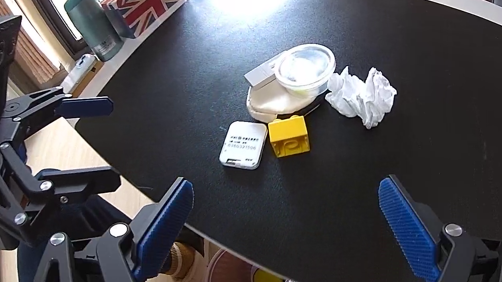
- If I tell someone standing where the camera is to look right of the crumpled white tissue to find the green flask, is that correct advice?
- No
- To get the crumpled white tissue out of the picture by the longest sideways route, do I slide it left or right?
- Left
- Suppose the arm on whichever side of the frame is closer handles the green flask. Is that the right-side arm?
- No
